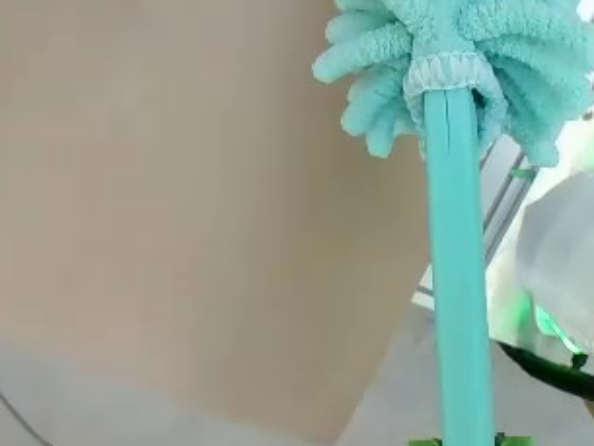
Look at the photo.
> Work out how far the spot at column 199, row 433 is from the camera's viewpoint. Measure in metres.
Roughly 1.553 m.
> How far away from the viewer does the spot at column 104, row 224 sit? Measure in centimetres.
Roughly 46.4 cm.
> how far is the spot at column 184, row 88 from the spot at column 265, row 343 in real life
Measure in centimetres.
Roughly 18.5 cm.
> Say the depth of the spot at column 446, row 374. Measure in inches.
Roughly 4.8 in.
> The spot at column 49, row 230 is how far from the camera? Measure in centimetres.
Roughly 46.6 cm.
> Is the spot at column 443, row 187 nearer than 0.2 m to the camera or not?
Yes.
